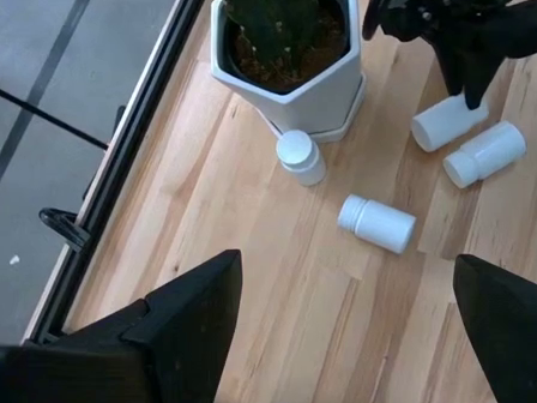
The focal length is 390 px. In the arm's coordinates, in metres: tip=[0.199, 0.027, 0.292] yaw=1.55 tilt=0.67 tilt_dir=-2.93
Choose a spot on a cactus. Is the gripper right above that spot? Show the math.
Cactus: pixel (288, 59)
Going straight down, the gripper lands at: (384, 311)
Offset right in the image ≈ -0.065 m
Offset up in the image ≈ 0.200 m
Image right, in the arm's axes = (cos(yaw), sin(yaw)) = (cos(1.55), sin(1.55)) = (0.021, 1.000)
Image up, in the arm's axes = (-sin(yaw), cos(yaw)) = (-1.000, 0.021)
Move = offset right × image right + offset up × image up = -0.065 × (0.021, 1.000) + 0.200 × (-1.000, 0.021) = (-0.201, -0.061) m
New position = tip + move = (0.199, 0.027) + (-0.201, -0.061) = (-0.002, -0.034) m
Distance to move = √((-0.201)² + (-0.061)²) = 0.210 m
Lined up (within 0.02 m)? 0.210 ≥ 0.02, so no
